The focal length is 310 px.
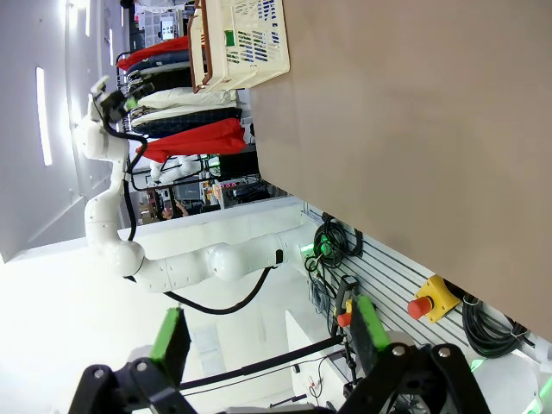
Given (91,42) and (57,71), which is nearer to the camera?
(57,71)

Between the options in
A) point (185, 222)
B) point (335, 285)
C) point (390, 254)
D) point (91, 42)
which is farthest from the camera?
point (91, 42)

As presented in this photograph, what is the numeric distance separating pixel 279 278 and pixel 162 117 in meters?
1.37

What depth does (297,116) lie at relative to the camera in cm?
75.6

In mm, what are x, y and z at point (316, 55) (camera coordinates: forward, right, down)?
(591, 87, -331)

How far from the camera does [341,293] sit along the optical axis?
922 millimetres

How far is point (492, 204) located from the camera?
29.7cm

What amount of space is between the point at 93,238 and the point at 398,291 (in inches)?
34.69

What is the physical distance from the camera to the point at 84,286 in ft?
5.77

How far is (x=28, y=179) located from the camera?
2.25 meters

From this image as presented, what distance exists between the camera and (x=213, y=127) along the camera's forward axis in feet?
6.50

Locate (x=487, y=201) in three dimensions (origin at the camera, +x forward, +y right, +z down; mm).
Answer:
(302, 247, -13)

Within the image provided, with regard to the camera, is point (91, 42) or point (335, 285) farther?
point (91, 42)

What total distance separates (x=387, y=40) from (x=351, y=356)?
2.883 ft

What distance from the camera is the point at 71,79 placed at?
3675mm

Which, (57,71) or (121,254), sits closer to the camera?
(121,254)

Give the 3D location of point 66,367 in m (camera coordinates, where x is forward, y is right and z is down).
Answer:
(1.782, -1.605, 1.192)

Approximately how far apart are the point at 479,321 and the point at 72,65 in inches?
212.39

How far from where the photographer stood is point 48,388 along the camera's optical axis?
1.75m

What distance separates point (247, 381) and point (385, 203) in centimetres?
223.4

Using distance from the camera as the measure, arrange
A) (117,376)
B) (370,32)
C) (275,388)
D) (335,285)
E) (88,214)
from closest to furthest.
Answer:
(117,376) < (370,32) < (88,214) < (335,285) < (275,388)

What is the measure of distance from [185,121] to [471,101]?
1.95m

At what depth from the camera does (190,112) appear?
6.350 ft
